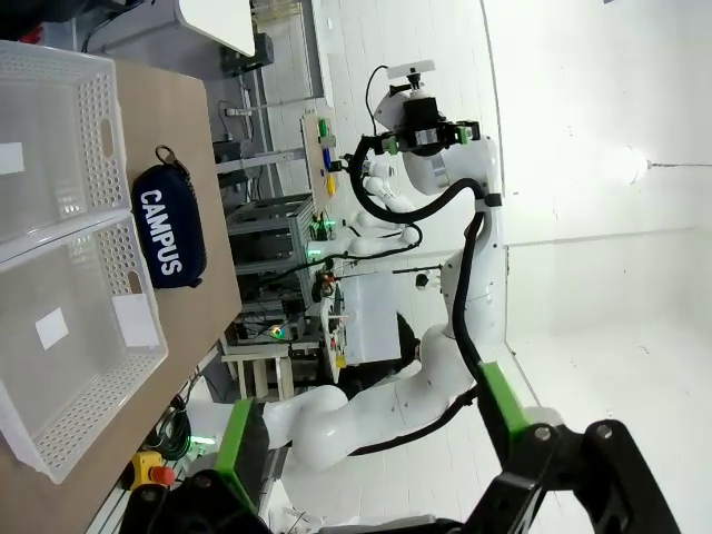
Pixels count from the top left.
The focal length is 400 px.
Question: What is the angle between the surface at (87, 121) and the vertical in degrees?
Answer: 6

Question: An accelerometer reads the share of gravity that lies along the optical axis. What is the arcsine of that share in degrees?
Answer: 5

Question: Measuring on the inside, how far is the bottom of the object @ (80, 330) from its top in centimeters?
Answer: 7.0

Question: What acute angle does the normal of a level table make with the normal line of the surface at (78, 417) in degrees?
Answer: 85

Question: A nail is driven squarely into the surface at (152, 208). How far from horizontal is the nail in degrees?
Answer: 20

